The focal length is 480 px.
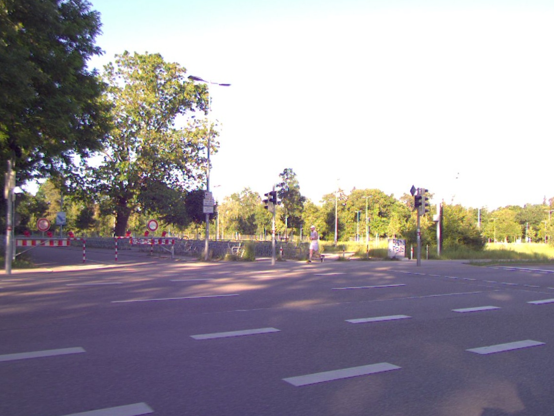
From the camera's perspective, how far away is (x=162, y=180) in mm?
64336

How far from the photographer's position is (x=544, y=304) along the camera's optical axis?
35.6 feet

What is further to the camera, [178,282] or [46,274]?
[46,274]

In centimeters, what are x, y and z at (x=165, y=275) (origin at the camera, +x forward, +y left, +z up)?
(1361, 327, -190)

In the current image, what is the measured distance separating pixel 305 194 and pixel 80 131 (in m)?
18.1

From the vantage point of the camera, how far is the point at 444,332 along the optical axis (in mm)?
7437

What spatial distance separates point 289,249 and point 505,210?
6303cm

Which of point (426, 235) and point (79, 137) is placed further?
point (426, 235)

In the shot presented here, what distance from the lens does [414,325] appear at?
786 centimetres

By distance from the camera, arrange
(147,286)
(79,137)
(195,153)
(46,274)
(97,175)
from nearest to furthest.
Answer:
(147,286)
(46,274)
(79,137)
(97,175)
(195,153)

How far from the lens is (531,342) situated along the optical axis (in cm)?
682

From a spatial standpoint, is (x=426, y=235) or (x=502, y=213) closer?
(x=426, y=235)

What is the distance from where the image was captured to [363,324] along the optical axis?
25.2ft

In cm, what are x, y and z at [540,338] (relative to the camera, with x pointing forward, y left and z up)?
(723, -379, -183)

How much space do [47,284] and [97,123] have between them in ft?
53.5

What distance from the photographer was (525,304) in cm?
1078

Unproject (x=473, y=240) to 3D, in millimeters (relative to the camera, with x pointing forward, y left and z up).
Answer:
(39515, -15512, -2557)

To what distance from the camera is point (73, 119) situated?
74.7 feet

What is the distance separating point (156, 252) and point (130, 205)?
112ft

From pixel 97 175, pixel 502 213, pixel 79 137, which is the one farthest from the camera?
pixel 502 213

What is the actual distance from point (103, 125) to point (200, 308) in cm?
2100

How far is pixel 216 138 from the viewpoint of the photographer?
63.6 m

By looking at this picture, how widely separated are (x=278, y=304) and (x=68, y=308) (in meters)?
3.88
